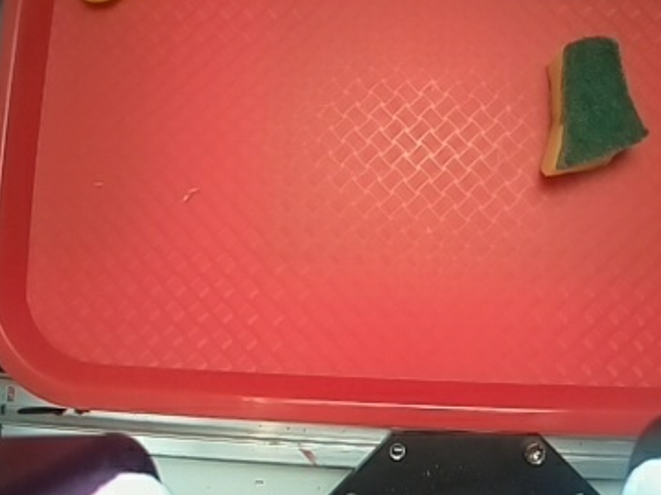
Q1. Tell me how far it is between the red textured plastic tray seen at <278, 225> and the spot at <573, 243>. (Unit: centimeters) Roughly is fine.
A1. Roughly 14 centimeters.

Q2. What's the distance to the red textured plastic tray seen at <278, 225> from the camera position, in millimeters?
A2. 290 millimeters, roughly.

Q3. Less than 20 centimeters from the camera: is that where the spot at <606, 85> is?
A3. no

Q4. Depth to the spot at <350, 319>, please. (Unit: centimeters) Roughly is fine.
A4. 28 centimeters.

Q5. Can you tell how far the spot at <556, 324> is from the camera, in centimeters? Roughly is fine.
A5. 27 centimeters from the camera.

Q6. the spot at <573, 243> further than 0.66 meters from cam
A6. no

